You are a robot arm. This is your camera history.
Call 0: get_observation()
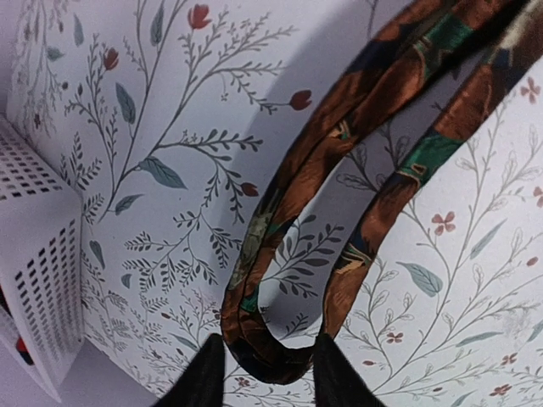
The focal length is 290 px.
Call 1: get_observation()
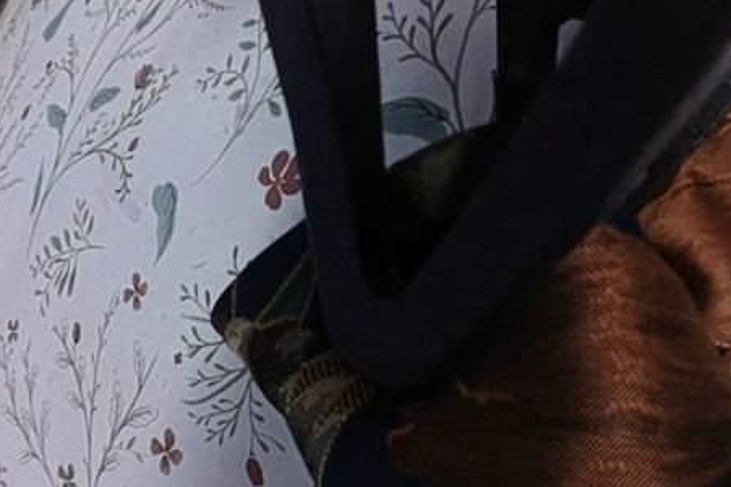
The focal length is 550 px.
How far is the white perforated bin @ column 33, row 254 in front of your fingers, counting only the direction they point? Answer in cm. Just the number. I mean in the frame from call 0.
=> 5.9
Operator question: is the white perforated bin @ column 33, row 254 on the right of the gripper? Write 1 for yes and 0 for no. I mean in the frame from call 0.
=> 0
